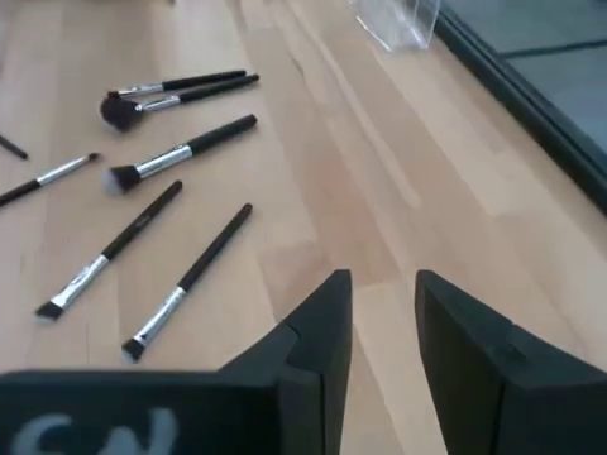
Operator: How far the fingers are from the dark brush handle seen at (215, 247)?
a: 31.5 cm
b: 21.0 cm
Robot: b
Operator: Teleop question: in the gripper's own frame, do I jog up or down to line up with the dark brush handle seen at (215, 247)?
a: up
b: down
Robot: b
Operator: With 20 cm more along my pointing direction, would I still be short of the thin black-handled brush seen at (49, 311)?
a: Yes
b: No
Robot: b
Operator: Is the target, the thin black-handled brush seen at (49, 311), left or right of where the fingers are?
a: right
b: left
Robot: b
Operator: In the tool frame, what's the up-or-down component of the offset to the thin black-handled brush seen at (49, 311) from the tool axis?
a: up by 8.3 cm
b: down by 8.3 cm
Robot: b
